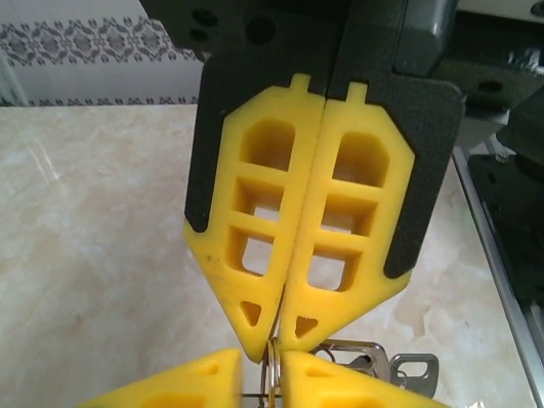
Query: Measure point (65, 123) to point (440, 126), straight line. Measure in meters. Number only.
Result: 0.642
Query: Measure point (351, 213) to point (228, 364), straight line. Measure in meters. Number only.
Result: 0.044
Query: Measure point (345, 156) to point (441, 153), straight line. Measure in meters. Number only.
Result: 0.021
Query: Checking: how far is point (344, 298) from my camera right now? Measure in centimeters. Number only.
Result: 9.1
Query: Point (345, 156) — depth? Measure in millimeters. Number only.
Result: 95
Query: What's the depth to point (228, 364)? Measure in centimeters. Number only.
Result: 8.0
